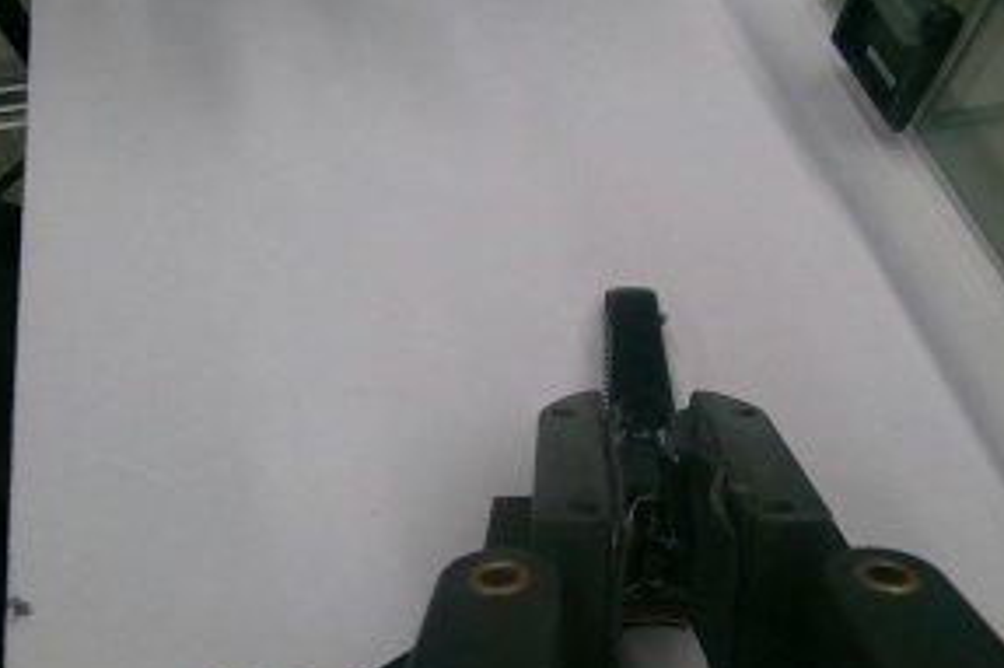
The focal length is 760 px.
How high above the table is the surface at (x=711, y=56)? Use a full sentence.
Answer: Relative to the table, the height of the surface at (x=711, y=56) is 0 mm.
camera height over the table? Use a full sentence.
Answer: The camera is 106 mm above the table.
